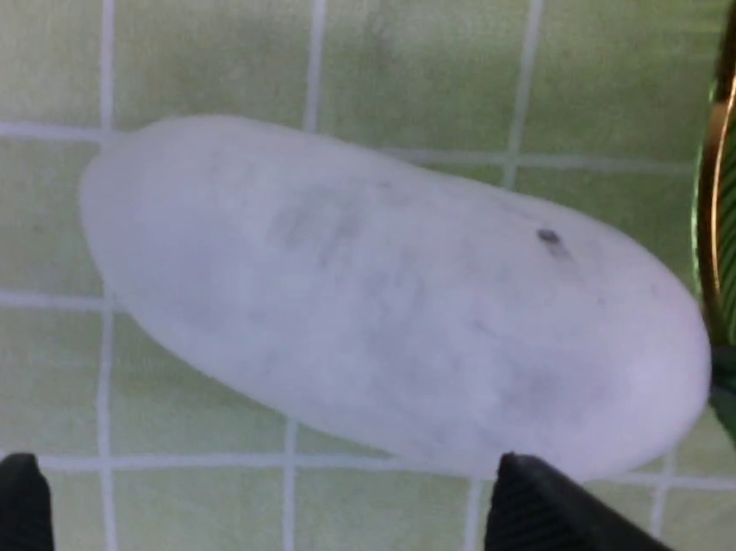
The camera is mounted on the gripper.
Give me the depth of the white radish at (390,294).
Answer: 13.9 centimetres
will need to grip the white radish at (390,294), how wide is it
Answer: 5.4 centimetres
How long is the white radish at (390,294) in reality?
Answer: 12.6 centimetres
